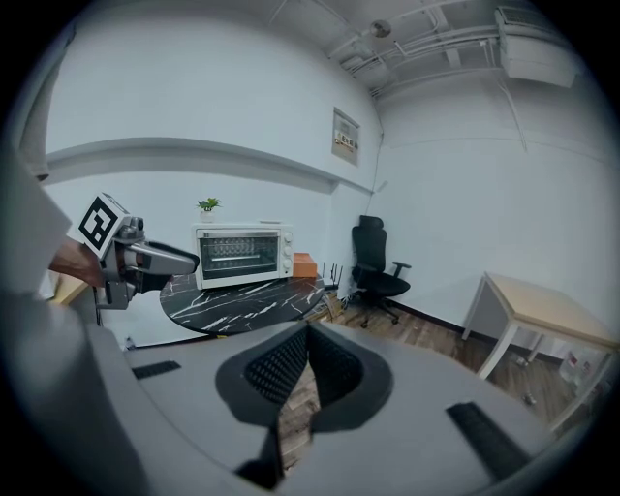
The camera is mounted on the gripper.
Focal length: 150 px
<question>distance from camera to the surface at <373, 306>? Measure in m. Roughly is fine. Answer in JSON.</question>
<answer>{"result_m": 1.72}</answer>
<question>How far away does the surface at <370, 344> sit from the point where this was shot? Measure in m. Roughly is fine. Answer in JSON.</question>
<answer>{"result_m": 0.07}</answer>
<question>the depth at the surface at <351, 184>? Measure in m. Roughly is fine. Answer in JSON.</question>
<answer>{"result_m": 1.52}</answer>
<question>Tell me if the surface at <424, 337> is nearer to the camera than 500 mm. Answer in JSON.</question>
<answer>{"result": false}</answer>
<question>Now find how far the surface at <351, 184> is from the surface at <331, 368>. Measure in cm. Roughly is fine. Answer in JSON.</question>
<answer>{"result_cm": 169}</answer>
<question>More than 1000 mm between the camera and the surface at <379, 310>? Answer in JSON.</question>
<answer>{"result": true}</answer>
